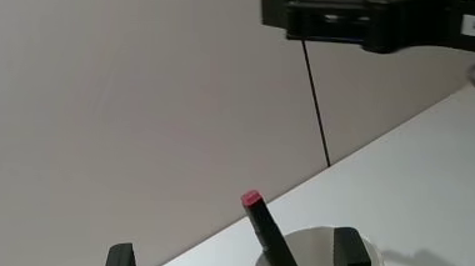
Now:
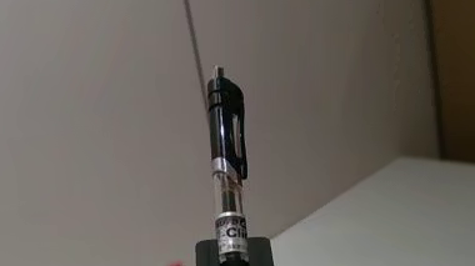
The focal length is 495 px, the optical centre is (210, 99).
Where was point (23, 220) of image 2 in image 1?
[118, 129]
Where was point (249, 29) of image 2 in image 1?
out of view
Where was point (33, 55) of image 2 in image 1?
out of view
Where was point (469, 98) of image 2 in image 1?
out of view
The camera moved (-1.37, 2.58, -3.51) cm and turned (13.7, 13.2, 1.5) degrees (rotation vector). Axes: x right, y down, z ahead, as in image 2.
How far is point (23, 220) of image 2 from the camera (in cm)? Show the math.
In image 1: (118, 129)
Lens distortion: small
With the camera's turn undone = (118, 129) rotated by (-13.7, -13.2, -1.5) degrees = (-13, 264)
Parallax in y = 264 - 220 = 44 px
Pixels from centre = 264 - 99 = 165 px
Depth = (focal length * move down - pixels from centre * move ahead) / parallax = (495 * 2.58 - 165 * (-3.51)) / 44 = (1277.1 - (-579.15)) / 44 = 1856.25 / 44 = 42.2 cm
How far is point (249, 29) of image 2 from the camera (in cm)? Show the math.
In image 1: out of view, so can't triangulate
Depth: about 61.7 cm
